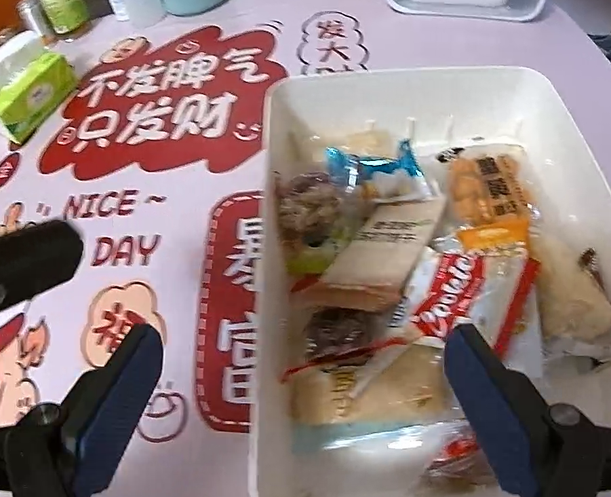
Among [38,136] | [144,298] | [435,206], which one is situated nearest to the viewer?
[435,206]

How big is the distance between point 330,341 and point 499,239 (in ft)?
0.405

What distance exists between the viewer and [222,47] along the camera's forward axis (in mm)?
513

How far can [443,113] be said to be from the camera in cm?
34.1

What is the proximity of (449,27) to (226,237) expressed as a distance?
0.419 m

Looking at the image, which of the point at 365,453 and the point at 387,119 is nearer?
the point at 365,453

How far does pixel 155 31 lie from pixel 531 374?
668 millimetres

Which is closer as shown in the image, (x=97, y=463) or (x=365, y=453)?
(x=97, y=463)

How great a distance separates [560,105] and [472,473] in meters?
0.278

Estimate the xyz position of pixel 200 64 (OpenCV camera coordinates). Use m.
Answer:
(-0.139, -0.240, 0.496)

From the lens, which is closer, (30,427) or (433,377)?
(30,427)

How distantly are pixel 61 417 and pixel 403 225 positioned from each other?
24.9cm

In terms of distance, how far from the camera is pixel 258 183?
1.239 ft

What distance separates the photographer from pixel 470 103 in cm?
33.2

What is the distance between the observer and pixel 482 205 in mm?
291

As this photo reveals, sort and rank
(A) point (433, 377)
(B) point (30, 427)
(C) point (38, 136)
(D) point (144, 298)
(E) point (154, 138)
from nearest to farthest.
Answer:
1. (B) point (30, 427)
2. (A) point (433, 377)
3. (D) point (144, 298)
4. (E) point (154, 138)
5. (C) point (38, 136)

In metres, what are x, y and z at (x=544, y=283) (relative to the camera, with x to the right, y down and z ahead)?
(0.141, 0.023, 0.215)

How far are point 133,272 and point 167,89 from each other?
10.22 inches

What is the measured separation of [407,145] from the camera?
308 millimetres

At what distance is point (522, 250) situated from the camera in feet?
0.749

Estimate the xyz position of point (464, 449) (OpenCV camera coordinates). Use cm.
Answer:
(8.9, 11.5, 20.3)

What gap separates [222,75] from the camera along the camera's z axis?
476 mm

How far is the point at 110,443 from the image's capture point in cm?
8.1
